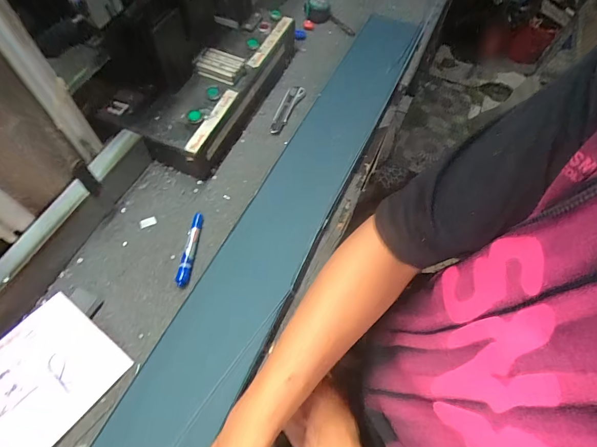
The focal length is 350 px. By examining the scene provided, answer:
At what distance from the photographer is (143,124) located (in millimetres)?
617

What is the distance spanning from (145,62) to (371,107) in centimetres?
84.6

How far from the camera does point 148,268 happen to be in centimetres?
58.6

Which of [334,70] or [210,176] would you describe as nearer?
[210,176]

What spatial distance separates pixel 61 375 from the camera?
0.493 meters

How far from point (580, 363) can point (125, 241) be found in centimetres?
60.7

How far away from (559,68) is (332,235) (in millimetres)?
1365

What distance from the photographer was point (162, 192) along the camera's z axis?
64.2 centimetres

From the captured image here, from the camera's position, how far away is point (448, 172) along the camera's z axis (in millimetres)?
305

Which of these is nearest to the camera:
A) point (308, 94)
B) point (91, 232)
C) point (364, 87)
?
point (91, 232)

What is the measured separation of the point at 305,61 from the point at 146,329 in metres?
0.683

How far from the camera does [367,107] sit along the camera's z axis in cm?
120.6

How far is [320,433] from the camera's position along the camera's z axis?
383 millimetres

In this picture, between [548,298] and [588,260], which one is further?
[548,298]

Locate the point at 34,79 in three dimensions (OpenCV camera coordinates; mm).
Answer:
(-333, -182, 438)

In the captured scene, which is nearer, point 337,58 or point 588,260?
point 588,260

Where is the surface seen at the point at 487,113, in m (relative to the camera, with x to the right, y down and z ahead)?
(0.895, -0.521, 1.651)

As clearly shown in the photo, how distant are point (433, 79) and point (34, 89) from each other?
2.275 metres

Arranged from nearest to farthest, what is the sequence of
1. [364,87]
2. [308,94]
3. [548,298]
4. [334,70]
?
[548,298] < [308,94] < [334,70] < [364,87]

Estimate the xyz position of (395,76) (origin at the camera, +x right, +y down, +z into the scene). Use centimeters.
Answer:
(35.3, -53.4, 126.7)

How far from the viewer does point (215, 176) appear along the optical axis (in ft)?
2.235

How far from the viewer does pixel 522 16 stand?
2188 mm

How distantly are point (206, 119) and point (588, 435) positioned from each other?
616mm
